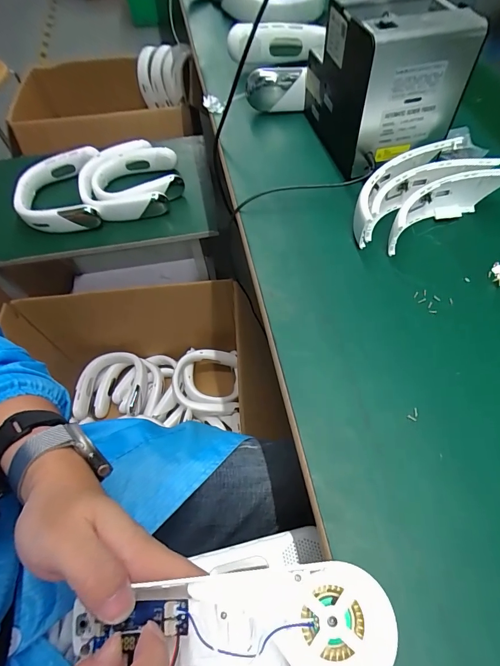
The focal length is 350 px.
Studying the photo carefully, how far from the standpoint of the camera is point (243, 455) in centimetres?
43.7

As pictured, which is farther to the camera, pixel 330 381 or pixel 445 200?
pixel 445 200

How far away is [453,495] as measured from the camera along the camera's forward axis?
25.0 centimetres

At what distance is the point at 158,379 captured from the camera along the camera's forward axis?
112.1 centimetres

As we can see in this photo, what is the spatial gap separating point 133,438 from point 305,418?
0.833 ft

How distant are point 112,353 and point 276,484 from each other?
0.840 metres

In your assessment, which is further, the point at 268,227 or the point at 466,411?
the point at 268,227

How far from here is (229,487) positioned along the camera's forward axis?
406mm

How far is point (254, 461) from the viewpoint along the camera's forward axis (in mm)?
432

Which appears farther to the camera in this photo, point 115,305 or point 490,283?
point 115,305

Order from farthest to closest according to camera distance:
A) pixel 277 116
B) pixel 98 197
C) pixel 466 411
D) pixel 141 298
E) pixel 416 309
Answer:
pixel 141 298 > pixel 98 197 > pixel 277 116 > pixel 416 309 > pixel 466 411

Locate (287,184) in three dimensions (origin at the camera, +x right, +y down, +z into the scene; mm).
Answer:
(48, -178, 441)

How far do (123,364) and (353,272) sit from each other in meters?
0.904

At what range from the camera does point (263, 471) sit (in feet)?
1.383

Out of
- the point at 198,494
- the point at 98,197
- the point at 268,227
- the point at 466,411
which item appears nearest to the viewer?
the point at 466,411

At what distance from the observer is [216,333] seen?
1097 millimetres

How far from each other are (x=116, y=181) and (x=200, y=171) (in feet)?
0.695

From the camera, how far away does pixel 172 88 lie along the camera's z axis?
1.506 meters

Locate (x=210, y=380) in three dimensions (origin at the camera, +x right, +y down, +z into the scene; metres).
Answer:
(-0.131, 0.166, 1.177)

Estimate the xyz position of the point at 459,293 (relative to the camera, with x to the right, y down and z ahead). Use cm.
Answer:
(21.8, -4.0, 35.4)

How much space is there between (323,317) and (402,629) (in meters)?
0.261

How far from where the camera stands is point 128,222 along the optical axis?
85.8 cm

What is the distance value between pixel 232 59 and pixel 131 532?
0.727 metres
